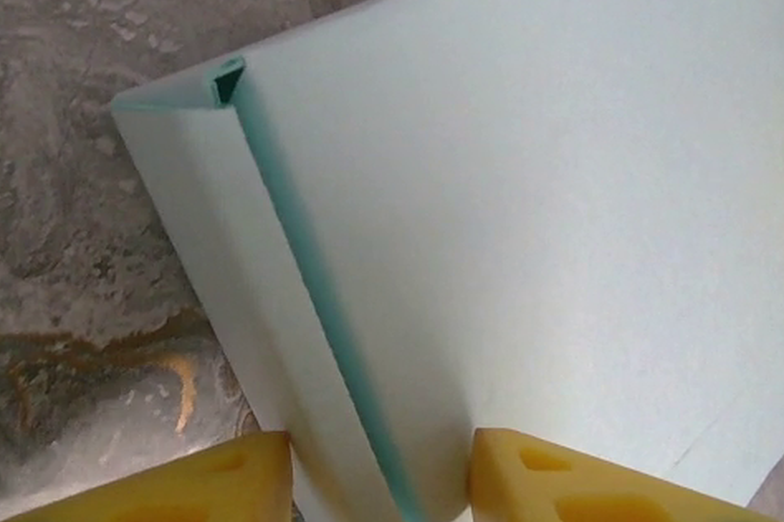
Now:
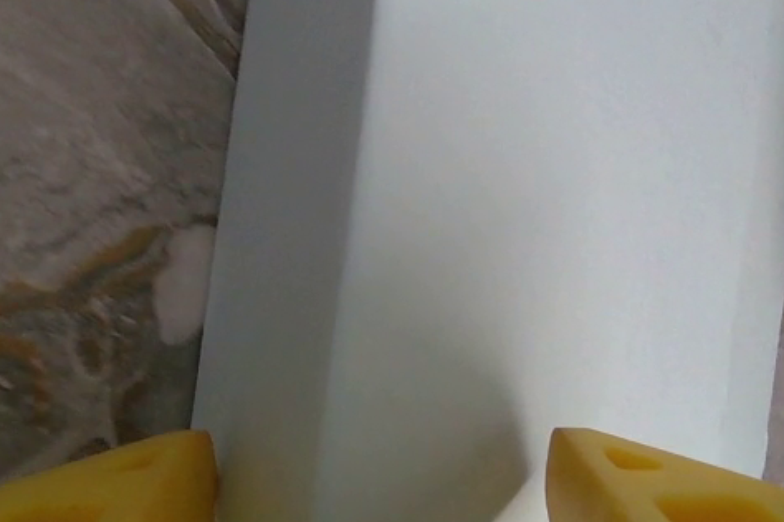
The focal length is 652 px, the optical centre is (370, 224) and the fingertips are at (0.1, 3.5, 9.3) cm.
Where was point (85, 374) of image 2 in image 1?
[222, 394]
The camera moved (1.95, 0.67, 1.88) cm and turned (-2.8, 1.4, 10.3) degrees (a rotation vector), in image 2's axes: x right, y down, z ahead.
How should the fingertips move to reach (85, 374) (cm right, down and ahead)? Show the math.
Same point in image 1: (222, 394)
Lens distortion: small
With the camera's turn undone = (222, 394) rotated by (2.8, -1.4, -10.3) degrees = (237, 386)
Shift in x = 237 − 85 = 152 px
Pixels from centre = 237 − 370 = -133 px
Depth = (focal length × move right − pixels from centre × move ahead) / shift = (652 × 1.95 − (-133) × 1.88) / 152 = (1271.4 − (-250.04)) / 152 = 1521.44 / 152 = 10.0 cm
Right of the camera = (x − centre x) × depth / focal length = (85 − 370) × 10.0 / 652 = -4.4 cm
Down from the camera = (y − centre y) × depth / focal length = (374 − 224) × 10.0 / 652 = 2.3 cm
From the fingertips = (right, down, depth) − fingertips = (-4.4, 2.3, 10.0) − (0.1, 3.5, 9.3) = (-4.5, -1.2, 0.7) cm
Would the fingertips close on that exact spot? maybe
